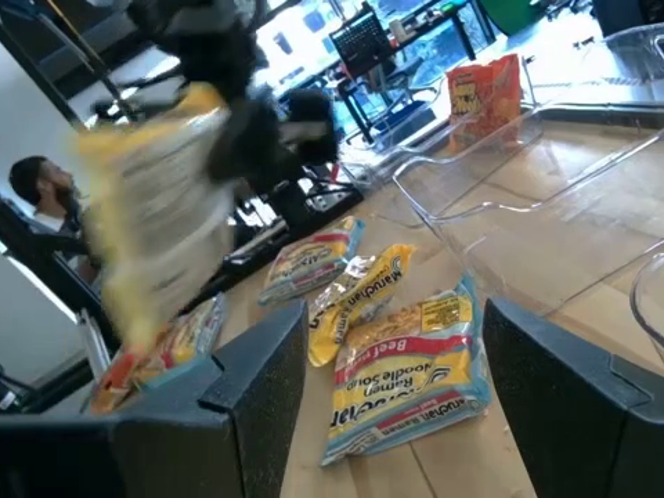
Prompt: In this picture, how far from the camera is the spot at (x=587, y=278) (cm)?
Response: The spot at (x=587, y=278) sits about 29.5cm away.

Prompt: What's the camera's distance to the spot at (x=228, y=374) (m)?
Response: The depth is 0.070m.

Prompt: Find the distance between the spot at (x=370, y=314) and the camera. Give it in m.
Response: The spot at (x=370, y=314) sits about 0.396m away.

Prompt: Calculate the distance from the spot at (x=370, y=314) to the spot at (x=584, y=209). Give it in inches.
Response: About 7.9in apart.

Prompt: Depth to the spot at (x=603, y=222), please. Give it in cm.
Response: About 33.0cm.

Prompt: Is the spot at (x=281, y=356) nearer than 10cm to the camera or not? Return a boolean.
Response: true

